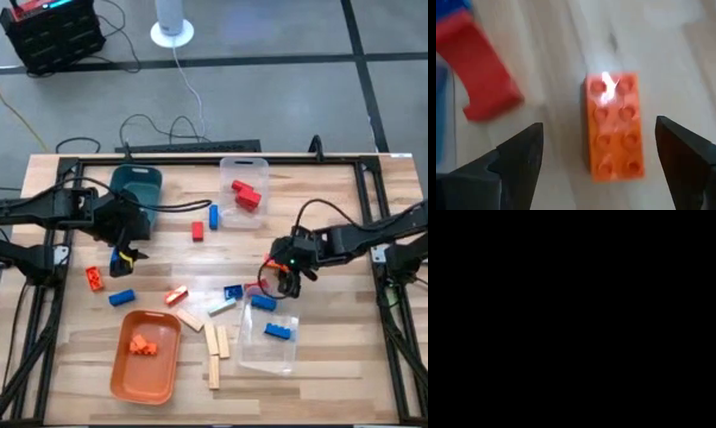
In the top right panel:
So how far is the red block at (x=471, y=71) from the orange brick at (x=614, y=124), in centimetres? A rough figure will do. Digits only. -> 9
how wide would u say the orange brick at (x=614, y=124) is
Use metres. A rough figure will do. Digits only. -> 0.03
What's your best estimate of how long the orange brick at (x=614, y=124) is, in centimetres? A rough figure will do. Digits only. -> 6
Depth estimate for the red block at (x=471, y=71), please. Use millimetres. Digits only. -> 128
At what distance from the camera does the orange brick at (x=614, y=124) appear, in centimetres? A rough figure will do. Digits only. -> 12
